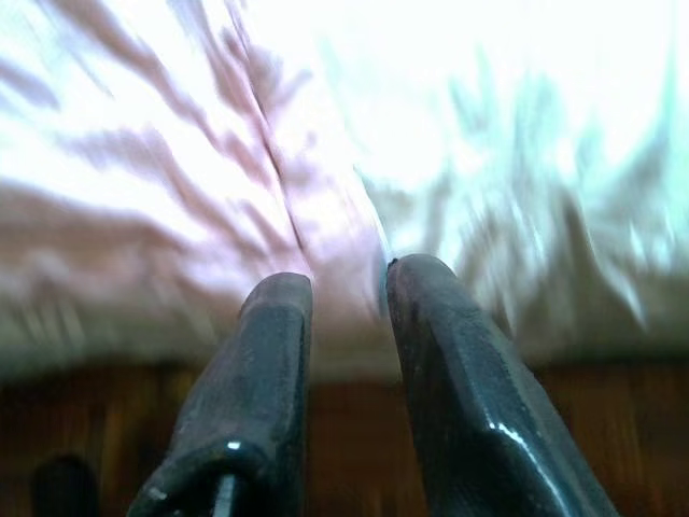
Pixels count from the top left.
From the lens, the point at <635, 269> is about 29.1 cm away.
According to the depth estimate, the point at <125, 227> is 25.2 cm from the camera.
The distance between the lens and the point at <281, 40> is 25.8 cm.
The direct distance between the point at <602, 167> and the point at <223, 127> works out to 23.9 cm.
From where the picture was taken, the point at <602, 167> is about 27.5 cm away.
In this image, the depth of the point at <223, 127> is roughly 25.8 cm.
